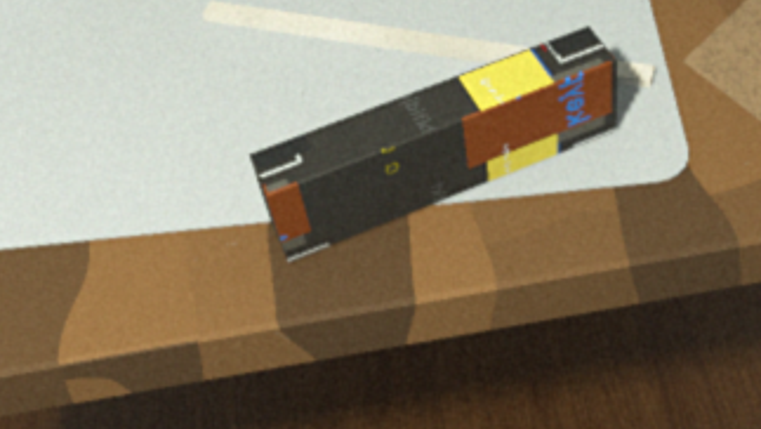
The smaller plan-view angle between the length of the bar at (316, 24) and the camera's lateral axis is 20 deg.
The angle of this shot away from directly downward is 40 deg.
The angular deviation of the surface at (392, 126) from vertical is 90 deg.
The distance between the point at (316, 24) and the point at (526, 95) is 13.3 centimeters.
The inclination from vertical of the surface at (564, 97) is 0 deg.
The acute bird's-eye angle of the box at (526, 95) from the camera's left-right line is 22 deg.
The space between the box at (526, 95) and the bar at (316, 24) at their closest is 1.0 centimeters.
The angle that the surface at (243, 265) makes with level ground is 0 deg.
